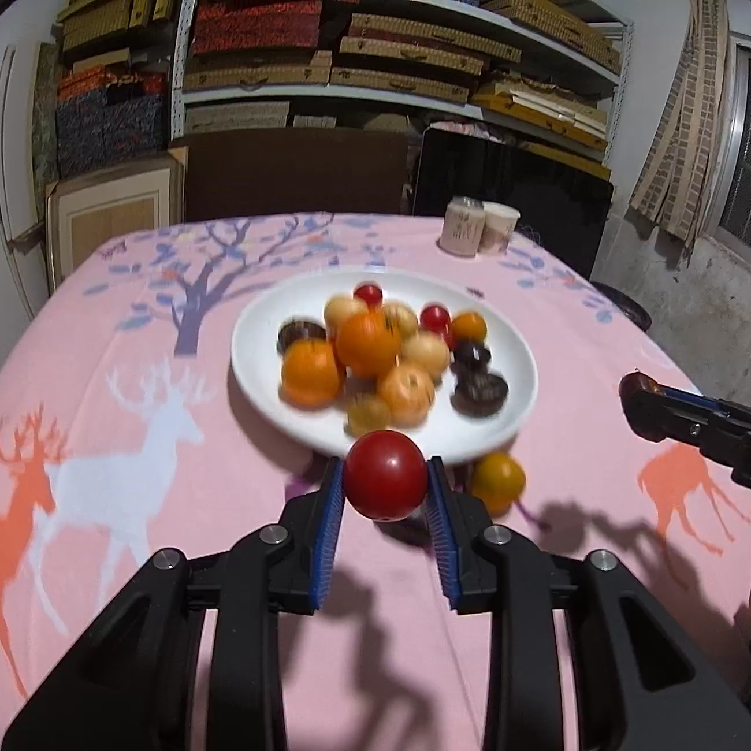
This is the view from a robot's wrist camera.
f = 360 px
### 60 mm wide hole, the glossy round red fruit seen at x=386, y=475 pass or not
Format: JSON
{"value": true}

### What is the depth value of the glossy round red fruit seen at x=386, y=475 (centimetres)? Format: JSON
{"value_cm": 10.7}

